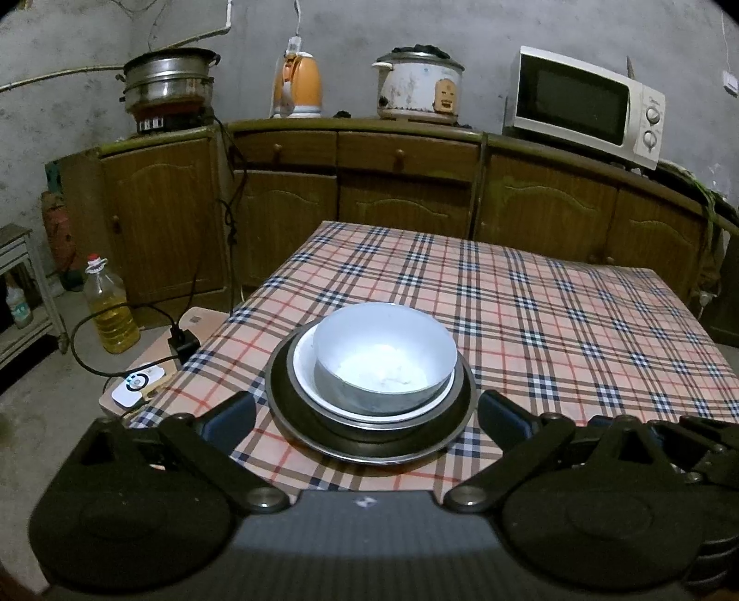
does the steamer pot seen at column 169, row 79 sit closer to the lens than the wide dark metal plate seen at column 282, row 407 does no
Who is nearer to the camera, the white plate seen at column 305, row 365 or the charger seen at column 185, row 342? the white plate
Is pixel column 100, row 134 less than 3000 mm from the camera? yes
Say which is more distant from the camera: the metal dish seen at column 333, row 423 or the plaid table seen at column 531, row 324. the plaid table
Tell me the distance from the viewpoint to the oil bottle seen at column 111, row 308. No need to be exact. about 35 in
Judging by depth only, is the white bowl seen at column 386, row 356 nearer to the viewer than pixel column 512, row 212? yes
